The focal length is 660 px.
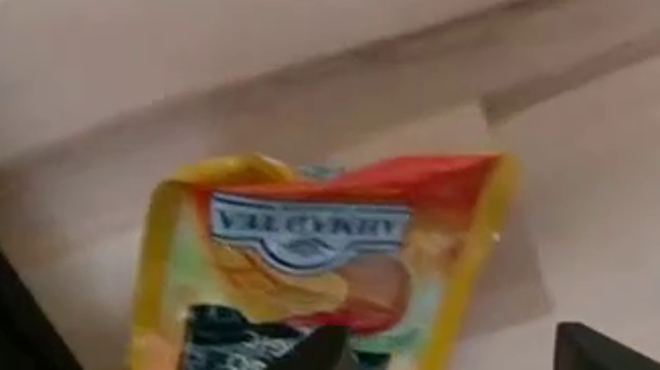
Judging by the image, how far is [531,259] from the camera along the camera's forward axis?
123 mm

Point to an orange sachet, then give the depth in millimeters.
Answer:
(316, 286), 123 millimeters

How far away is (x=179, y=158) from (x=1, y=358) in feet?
0.173

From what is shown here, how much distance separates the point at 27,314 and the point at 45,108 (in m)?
0.043

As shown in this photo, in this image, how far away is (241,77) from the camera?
4.74 inches

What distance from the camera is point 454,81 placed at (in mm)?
115

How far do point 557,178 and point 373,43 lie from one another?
4.1 centimetres

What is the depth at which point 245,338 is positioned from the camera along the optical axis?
0.428ft

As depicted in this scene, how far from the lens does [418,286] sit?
0.121 meters

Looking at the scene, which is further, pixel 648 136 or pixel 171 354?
pixel 171 354

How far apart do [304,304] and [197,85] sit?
4.5cm

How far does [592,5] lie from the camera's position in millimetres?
107

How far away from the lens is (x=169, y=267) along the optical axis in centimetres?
12.8

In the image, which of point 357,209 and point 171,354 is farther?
point 171,354

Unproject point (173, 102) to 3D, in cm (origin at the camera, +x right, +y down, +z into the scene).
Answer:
(-2.8, -1.5, 12.4)

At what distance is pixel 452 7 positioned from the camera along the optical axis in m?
0.111

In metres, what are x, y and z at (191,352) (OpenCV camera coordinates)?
(-0.028, 0.034, 0.134)
